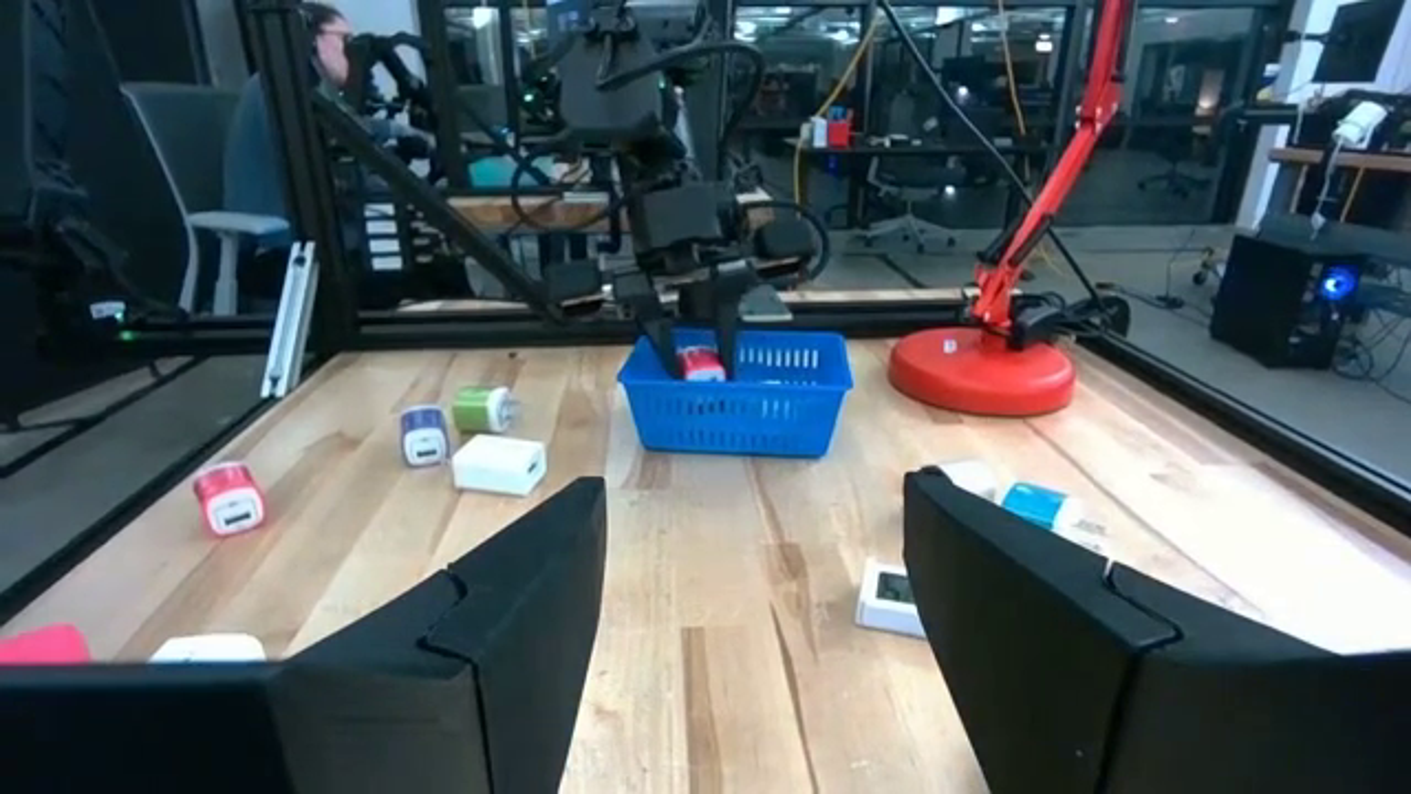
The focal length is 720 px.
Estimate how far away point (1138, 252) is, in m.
4.436
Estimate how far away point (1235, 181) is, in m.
4.398
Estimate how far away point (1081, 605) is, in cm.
6.6
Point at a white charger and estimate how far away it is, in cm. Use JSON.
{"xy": [497, 464], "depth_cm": 44.1}
